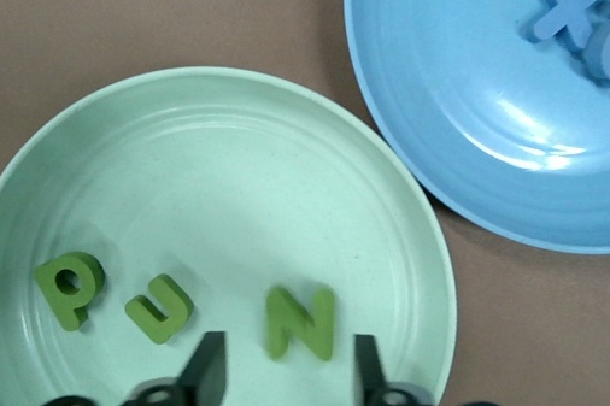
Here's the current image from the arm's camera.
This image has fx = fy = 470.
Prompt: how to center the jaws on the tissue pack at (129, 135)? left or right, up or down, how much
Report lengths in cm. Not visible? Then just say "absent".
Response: absent

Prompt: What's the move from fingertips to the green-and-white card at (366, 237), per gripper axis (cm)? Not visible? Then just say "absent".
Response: absent

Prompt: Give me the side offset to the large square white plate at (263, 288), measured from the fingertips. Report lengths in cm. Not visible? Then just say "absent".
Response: absent

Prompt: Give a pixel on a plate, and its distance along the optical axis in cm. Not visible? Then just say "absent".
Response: (1, 215), 18.6 centimetres

